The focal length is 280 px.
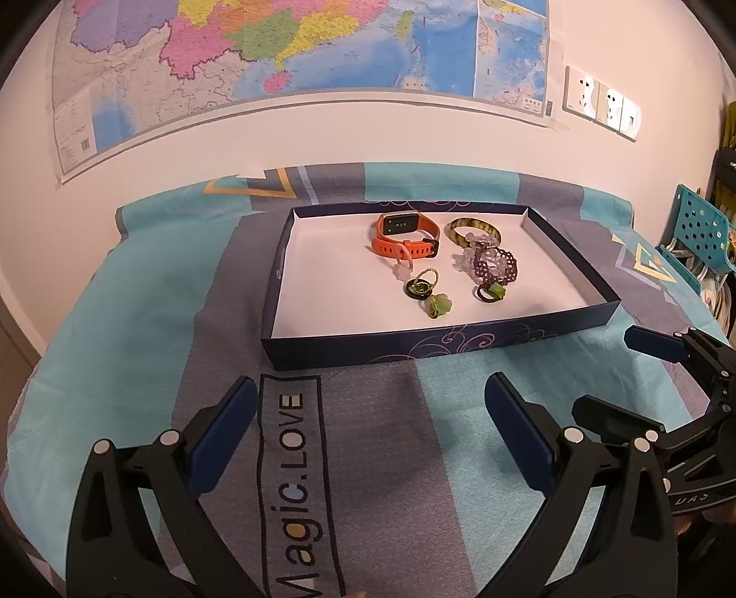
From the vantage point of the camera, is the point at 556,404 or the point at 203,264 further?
the point at 203,264

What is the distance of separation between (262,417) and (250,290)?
120 mm

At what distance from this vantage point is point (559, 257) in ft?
0.879

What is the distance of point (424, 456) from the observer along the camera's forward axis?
0.445ft

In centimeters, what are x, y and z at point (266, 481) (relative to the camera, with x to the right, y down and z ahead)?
(-5.5, 9.8, 12.0)

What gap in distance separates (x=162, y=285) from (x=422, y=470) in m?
0.288

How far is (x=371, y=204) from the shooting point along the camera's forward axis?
0.977 ft

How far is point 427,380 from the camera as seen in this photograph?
0.569ft

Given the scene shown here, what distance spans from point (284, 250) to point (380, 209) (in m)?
0.119

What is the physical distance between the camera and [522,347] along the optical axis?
0.623 ft

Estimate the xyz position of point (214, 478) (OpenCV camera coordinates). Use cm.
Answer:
(-4.7, 5.5, 6.3)

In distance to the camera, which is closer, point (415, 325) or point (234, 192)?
point (415, 325)

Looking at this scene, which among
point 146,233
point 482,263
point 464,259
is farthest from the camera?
point 146,233

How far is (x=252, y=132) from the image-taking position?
325 millimetres

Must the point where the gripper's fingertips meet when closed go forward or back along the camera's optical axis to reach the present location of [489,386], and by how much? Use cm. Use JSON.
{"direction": "back", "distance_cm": 2.5}

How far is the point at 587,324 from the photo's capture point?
0.632 ft

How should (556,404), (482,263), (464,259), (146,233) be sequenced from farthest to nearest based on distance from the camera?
(146,233) → (464,259) → (482,263) → (556,404)

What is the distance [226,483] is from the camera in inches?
4.53

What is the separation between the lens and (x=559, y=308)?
0.720 ft

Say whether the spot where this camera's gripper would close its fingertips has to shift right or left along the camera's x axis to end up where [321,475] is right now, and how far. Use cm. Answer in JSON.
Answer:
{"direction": "left", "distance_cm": 2.6}

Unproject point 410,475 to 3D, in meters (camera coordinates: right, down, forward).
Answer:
(0.021, 0.094, 0.127)

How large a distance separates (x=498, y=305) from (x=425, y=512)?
0.171 m

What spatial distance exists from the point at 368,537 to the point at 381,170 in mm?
400

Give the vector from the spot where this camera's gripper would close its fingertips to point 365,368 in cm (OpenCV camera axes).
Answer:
(-0.3, 1.1, 4.9)

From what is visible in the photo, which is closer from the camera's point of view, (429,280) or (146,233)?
(429,280)

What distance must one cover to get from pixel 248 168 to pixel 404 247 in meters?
0.274

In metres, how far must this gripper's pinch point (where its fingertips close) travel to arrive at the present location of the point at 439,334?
0.057
